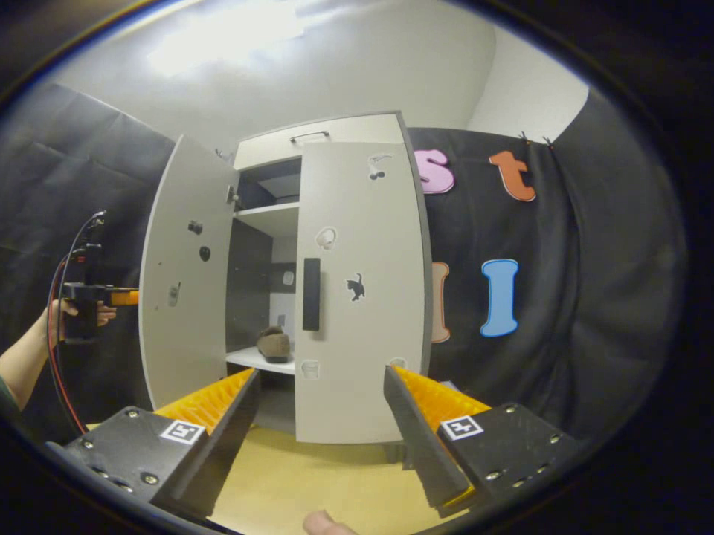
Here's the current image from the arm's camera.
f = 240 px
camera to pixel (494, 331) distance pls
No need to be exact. 77 cm.
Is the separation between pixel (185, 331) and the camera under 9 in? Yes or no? No.
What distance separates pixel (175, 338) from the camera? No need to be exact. 37 cm.
